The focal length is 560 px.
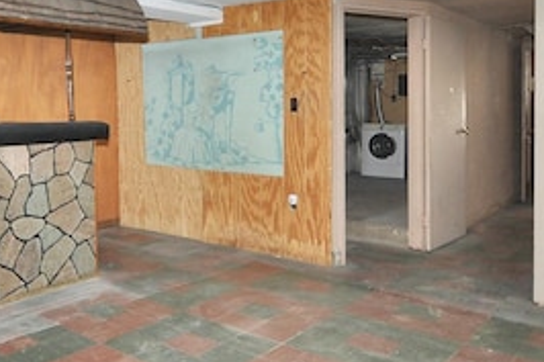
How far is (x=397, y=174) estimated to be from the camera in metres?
10.1

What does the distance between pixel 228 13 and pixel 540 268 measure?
10.8 ft

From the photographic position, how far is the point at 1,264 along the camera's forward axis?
380 centimetres

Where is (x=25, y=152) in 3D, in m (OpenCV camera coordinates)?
(-1.85, -0.20, 3.92)

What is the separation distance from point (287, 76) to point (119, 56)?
2.19 m

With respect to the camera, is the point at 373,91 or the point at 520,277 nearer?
the point at 520,277

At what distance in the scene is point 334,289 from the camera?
4.69 metres

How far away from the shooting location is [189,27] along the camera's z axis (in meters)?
5.78

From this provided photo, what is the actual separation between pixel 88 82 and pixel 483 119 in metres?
4.62

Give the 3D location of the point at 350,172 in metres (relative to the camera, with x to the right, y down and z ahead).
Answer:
(1.26, -0.20, 10.59)

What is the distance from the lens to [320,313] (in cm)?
415

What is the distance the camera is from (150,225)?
632 cm

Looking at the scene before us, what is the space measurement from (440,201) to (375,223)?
0.69 metres

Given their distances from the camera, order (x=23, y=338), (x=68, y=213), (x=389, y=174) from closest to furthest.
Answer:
(x=23, y=338), (x=68, y=213), (x=389, y=174)

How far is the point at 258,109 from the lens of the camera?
5.45 m

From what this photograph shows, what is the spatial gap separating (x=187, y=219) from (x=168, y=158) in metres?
0.69

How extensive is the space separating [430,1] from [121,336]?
415 centimetres

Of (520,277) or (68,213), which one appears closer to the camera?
(68,213)

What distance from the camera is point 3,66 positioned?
15.9 ft

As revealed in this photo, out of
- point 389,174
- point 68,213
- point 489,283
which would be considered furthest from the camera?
point 389,174

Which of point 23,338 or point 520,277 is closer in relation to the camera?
point 23,338

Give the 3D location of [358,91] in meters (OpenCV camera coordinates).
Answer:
(1.46, -1.68, 10.77)

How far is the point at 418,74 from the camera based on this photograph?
5691mm
